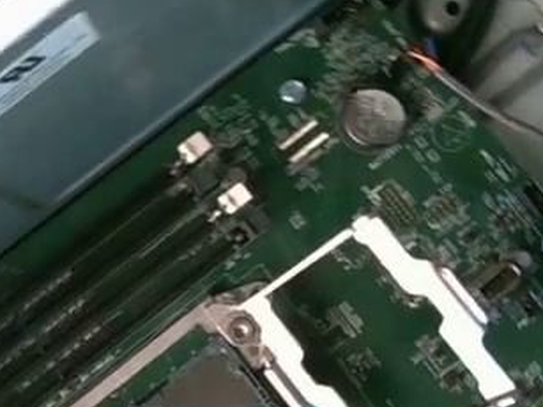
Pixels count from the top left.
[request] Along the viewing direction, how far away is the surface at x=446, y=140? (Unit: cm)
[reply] Approx. 24.5 cm
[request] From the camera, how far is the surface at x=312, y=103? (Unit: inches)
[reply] Approx. 9.5 in
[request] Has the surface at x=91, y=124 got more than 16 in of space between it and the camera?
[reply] No
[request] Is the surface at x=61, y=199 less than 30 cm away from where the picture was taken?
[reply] Yes
